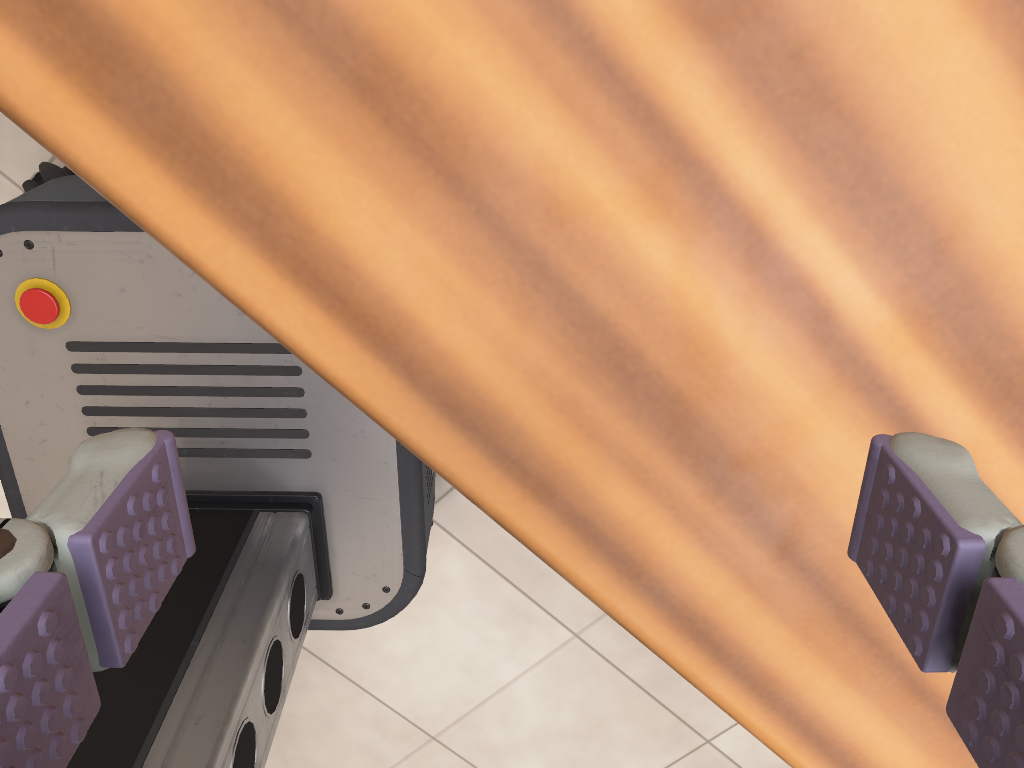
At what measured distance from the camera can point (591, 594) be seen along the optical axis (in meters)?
0.282

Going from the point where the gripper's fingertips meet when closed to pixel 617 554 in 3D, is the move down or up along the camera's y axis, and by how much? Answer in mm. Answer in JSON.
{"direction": "down", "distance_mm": 36}

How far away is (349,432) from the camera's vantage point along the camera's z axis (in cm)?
82.4

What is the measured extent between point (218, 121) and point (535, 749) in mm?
1320

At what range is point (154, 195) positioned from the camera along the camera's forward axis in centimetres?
22.3

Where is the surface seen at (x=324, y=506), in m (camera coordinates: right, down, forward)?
(-0.184, 0.120, 0.862)

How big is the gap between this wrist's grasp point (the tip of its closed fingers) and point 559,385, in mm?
110

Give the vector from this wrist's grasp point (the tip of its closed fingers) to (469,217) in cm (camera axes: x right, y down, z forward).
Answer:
(-1.3, -6.0, 8.6)

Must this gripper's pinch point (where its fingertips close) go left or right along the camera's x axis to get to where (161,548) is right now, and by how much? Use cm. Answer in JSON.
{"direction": "left", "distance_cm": 5.3}

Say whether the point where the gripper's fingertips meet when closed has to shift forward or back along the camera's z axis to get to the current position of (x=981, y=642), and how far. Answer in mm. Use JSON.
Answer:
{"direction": "back", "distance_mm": 35}

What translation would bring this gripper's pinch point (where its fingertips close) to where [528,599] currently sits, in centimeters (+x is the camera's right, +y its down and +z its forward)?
(2.2, 28.6, 109.2)

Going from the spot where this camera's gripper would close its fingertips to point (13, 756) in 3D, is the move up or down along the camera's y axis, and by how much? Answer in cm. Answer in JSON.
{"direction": "down", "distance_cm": 2.3}

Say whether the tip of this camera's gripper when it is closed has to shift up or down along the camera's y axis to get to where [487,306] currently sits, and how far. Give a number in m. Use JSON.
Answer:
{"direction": "up", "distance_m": 0.038}

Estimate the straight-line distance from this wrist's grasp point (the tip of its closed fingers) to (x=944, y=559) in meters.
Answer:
0.060

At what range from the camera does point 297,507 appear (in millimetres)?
844

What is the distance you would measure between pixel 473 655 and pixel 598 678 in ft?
0.621

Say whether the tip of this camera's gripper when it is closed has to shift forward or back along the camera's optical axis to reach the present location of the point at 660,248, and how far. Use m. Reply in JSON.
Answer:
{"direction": "forward", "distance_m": 0.089}

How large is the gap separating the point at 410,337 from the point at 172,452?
0.371 feet

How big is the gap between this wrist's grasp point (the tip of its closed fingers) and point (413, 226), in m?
0.108

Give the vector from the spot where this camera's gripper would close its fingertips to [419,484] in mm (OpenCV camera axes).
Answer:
(-92, 81, 718)
